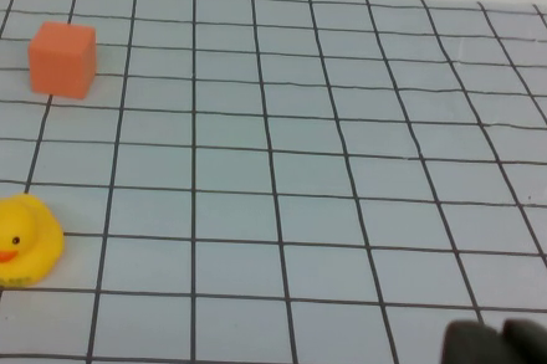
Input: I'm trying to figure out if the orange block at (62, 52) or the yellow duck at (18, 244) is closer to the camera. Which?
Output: yellow duck
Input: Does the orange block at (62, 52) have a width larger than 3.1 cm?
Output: yes
